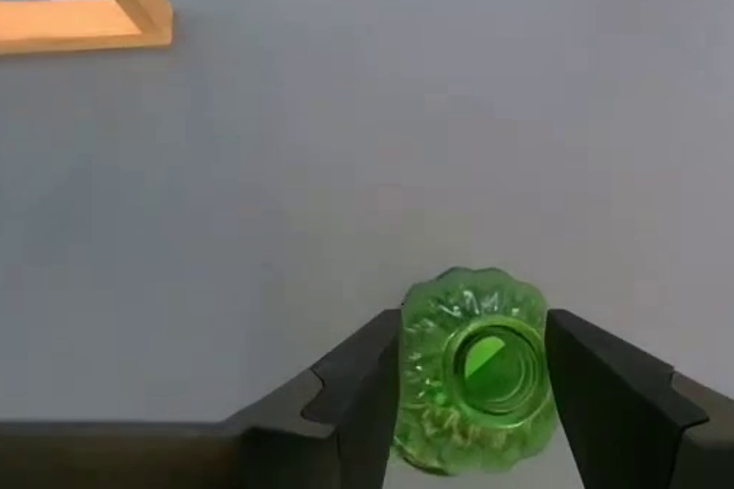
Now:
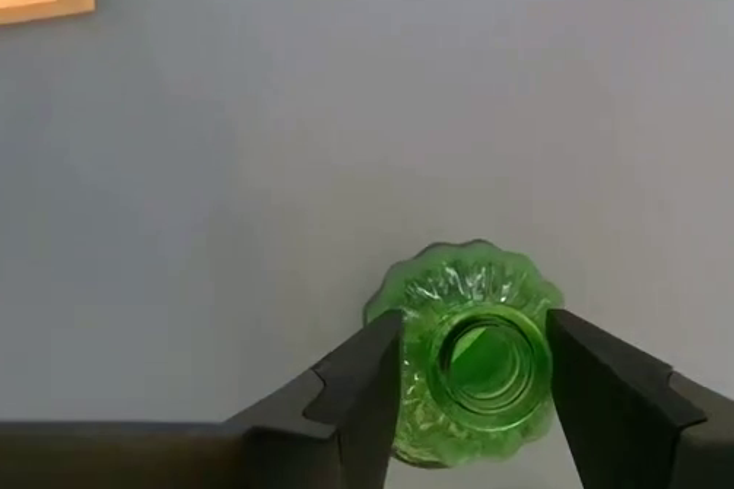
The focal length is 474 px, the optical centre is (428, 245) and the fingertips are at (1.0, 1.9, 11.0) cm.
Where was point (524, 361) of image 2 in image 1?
[529, 366]
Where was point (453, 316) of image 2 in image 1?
[465, 326]
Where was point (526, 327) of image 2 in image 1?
[533, 334]
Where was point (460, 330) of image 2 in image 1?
[472, 338]
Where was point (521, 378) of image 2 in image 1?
[527, 382]
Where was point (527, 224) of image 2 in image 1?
[536, 257]
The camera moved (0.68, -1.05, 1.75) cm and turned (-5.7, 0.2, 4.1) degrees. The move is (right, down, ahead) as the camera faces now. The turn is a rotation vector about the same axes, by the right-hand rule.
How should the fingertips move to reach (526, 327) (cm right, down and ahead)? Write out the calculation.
Match in image 1: (533, 334)
Lens distortion: small
With the camera's turn undone = (533, 334) rotated by (5.7, -0.2, -4.1) degrees = (534, 278)
Disparity in y = 278 - 327 = -49 px
Pixels from centre = 278 - 245 = 33 px
Depth = (focal length * move down - pixels from centre * move ahead) / disparity = (474 * (-1.05) - 33 * 1.75) / (-49) = (-497.7 - 57.75) / (-49) = -555.45 / (-49) = 11.3 cm
Right of the camera = (x - centre x) * depth / focal length = (526 - 428) * 11.3 / 474 = 2.3 cm
Down from the camera = (y - centre y) * depth / focal length = (327 - 245) * 11.3 / 474 = 2.0 cm
Offset = (right, down, depth) - fingertips = (2.3, 2.0, 11.3) - (1.0, 1.9, 11.0) = (1.3, 0.1, 0.3) cm
Would the fingertips close on that exact spot? yes
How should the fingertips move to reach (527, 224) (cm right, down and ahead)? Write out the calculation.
Match in image 1: (536, 257)
Lens distortion: small
With the camera's turn undone = (536, 257) rotated by (5.7, -0.2, -4.1) degrees = (534, 202)
Disparity in y = 202 - 224 = -22 px
Pixels from centre = 202 - 245 = -43 px
Depth = (focal length * move down - pixels from centre * move ahead) / disparity = (474 * (-1.05) - (-43) * 1.75) / (-22) = (-497.7 - (-75.25)) / (-22) = -422.45 / (-22) = 19.2 cm
Right of the camera = (x - centre x) * depth / focal length = (527 - 428) * 19.2 / 474 = 4.0 cm
Down from the camera = (y - centre y) * depth / focal length = (224 - 245) * 19.2 / 474 = -0.9 cm
Offset = (right, down, depth) - fingertips = (4.0, -0.9, 19.2) - (1.0, 1.9, 11.0) = (3.0, -2.8, 8.2) cm
Would the fingertips close on that exact spot? no
